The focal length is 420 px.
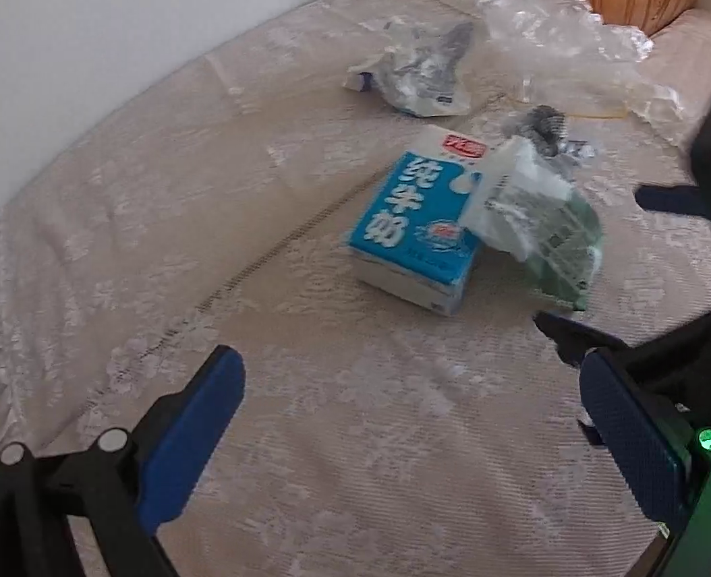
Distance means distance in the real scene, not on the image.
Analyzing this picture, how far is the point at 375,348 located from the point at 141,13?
0.409 m

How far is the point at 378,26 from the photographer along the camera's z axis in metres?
0.382

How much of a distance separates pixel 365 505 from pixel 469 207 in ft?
0.545

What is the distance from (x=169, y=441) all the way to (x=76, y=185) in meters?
0.366

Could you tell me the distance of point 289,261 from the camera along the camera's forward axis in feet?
0.872

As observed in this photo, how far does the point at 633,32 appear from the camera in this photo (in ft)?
0.823

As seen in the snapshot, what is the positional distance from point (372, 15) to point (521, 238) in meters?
0.351

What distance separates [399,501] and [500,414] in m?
0.072

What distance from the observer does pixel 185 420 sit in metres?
0.086

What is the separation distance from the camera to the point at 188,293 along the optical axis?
26.4cm

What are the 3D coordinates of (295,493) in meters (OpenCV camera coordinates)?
(-0.035, 0.111, 0.205)

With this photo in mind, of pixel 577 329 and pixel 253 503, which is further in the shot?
pixel 253 503

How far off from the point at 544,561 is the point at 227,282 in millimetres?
252

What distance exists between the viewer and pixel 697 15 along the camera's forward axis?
87.7 centimetres

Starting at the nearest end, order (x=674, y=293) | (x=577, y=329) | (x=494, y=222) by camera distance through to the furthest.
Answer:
(x=577, y=329) → (x=494, y=222) → (x=674, y=293)

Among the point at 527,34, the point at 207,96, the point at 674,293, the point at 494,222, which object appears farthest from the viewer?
the point at 207,96

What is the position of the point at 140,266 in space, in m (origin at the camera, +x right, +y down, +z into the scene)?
(-0.159, -0.012, 0.278)

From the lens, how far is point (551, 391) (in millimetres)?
210

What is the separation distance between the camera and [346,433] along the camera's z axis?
216mm

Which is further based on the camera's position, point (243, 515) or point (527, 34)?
point (527, 34)

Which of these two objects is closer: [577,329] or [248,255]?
[577,329]

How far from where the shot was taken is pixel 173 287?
0.876 ft

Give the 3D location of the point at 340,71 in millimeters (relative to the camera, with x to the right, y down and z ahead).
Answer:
(-18, -201, 349)
